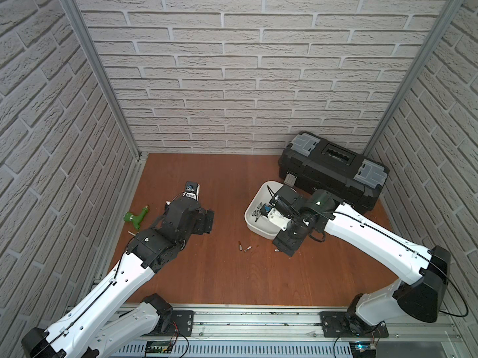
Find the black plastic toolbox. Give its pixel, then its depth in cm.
(361, 180), 90.1 cm
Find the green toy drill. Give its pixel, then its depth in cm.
(136, 219), 97.1 cm
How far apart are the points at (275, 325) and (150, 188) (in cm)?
74.9
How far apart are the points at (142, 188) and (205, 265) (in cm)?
47.5
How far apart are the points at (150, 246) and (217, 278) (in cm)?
43.2
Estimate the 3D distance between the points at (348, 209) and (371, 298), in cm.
27.3
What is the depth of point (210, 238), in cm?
94.4
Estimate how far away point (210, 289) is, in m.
0.823
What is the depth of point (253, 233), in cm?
94.5
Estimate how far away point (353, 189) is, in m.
0.899
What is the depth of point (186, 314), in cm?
76.3
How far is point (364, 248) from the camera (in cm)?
47.5
